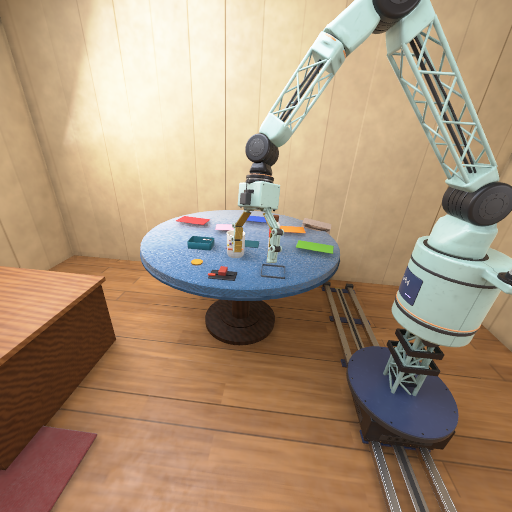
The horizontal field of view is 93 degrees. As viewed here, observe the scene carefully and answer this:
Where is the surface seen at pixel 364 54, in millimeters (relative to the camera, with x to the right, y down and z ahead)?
(793, -1472, 1769)

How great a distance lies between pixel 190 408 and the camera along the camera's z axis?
1310mm

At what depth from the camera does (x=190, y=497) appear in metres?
0.990

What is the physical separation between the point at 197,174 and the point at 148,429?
193.5 centimetres

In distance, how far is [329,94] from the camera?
1.893 meters

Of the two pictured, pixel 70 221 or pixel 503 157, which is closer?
pixel 503 157

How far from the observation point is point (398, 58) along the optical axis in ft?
5.775

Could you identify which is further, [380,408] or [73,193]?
[73,193]

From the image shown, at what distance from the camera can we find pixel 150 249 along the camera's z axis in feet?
4.526

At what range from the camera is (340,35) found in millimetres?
599

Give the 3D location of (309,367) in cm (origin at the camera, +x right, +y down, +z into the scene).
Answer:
(35.1, 73.1, 158.7)

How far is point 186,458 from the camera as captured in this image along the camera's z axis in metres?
1.108

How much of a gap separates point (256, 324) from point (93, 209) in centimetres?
207.5

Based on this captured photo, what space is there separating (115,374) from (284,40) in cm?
255.1

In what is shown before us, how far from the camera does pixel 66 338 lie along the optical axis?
1.275 metres

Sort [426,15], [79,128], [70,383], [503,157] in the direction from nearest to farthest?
[426,15] → [70,383] → [503,157] → [79,128]

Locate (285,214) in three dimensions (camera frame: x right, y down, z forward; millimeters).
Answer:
(286, -402, 2344)

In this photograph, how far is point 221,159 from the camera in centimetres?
217.9

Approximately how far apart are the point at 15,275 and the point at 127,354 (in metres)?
0.814

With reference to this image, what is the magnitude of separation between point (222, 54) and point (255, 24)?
0.303m

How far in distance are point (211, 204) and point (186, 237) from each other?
0.892m

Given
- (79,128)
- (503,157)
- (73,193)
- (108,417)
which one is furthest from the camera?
(73,193)

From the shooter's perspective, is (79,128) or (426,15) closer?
(426,15)
